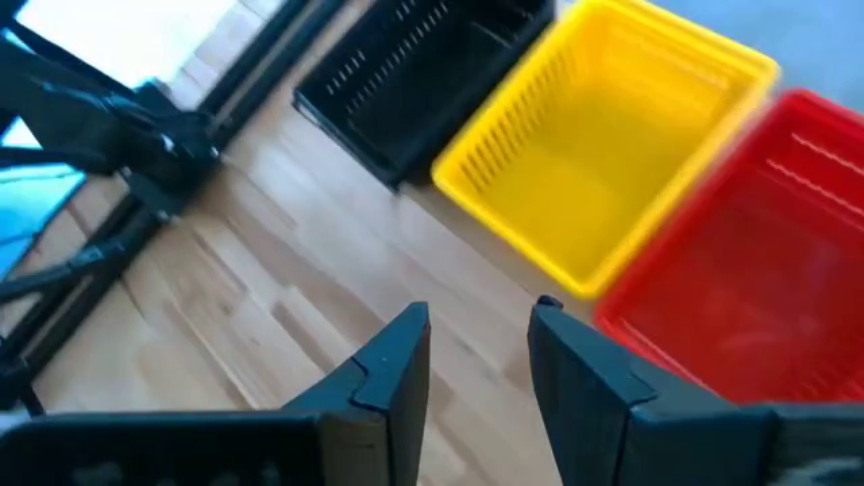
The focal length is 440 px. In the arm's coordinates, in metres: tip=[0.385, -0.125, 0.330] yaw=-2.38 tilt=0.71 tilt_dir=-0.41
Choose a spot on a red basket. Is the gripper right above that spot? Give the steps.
Red basket: pixel (756, 257)
Going straight down, the gripper lands at: (561, 359)
Error right in the picture ~ 0.125 m
Error up in the picture ~ 0.055 m
Picture right, in the arm's axes = (cos(yaw), sin(yaw)) = (cos(-2.38), sin(-2.38)) = (-0.724, -0.690)
Picture up, in the arm's axes = (-sin(yaw), cos(yaw)) = (0.690, -0.724)
Move = error right * picture right + error up * picture up = 0.125 * (-0.724, -0.690) + 0.055 * (0.690, -0.724) = (-0.053, -0.126) m
Goal = tip + move = (0.385, -0.125) + (-0.053, -0.126) = (0.332, -0.251) m
Length of the move = sqrt((-0.053)**2 + (-0.126)**2) = 0.137 m
Lined up (within 0.02 m)? 0.137 >= 0.02, so no
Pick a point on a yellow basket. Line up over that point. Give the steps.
Yellow basket: pixel (593, 149)
Going straight down, the gripper lands at: (561, 359)
Error right in the picture ~ 0.042 m
Error up in the picture ~ 0.150 m
Picture right, in the arm's axes = (cos(yaw), sin(yaw)) = (cos(-2.38), sin(-2.38)) = (-0.724, -0.690)
Picture up, in the arm's axes = (-sin(yaw), cos(yaw)) = (0.690, -0.724)
Move = error right * picture right + error up * picture up = 0.042 * (-0.724, -0.690) + 0.150 * (0.690, -0.724) = (0.073, -0.138) m
Goal = tip + move = (0.385, -0.125) + (0.073, -0.138) = (0.458, -0.263) m
Length of the move = sqrt(0.073**2 + (-0.138)**2) = 0.156 m
Lined up before moving (within 0.02 m)? 0.156 >= 0.02, so no
